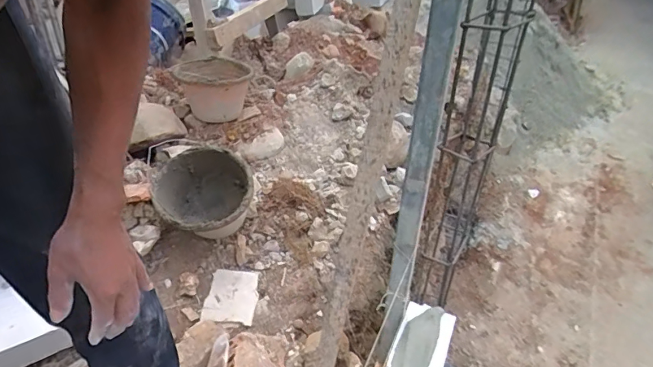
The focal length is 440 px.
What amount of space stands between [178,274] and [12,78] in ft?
2.421

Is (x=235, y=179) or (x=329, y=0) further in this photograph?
(x=329, y=0)

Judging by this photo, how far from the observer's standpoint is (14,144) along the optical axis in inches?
17.88

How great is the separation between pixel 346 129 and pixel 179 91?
1.873 feet

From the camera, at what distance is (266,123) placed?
1420 millimetres

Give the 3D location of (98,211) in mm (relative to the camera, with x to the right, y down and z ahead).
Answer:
(-243, 30, 465)

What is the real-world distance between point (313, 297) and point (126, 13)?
84.2cm

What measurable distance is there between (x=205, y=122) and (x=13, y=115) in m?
0.985

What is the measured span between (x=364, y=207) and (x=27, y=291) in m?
0.443

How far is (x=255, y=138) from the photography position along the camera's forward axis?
54.12 inches

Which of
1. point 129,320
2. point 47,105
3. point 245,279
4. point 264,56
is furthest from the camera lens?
point 264,56

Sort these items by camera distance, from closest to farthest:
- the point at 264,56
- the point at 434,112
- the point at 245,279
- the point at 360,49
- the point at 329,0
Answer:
the point at 434,112 → the point at 245,279 → the point at 264,56 → the point at 360,49 → the point at 329,0

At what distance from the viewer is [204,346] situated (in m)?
0.944

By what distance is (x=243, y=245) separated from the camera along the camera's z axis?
3.890ft

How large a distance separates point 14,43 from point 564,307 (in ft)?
7.089

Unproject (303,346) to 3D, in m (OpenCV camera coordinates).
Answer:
(-0.054, 0.385, 1.030)

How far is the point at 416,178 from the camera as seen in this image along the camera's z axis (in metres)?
0.691

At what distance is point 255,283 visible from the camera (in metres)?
1.121

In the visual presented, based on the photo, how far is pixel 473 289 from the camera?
201.7cm

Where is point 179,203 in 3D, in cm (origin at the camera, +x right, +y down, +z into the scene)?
(-39.6, 5.4, 118.1)

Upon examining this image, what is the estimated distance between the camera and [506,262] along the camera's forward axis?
2194 millimetres

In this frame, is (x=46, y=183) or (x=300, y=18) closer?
(x=46, y=183)

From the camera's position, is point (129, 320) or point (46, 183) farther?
point (129, 320)
